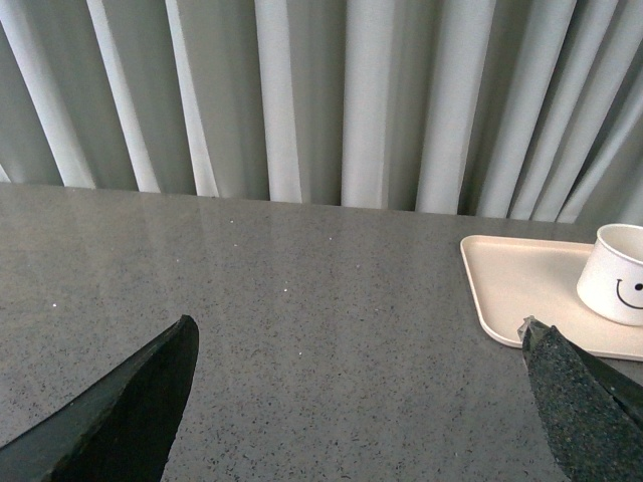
Is the mug near column 610, row 283 less than 30 cm from where the fingers end?
(A) No
(B) Yes
=> (A) No
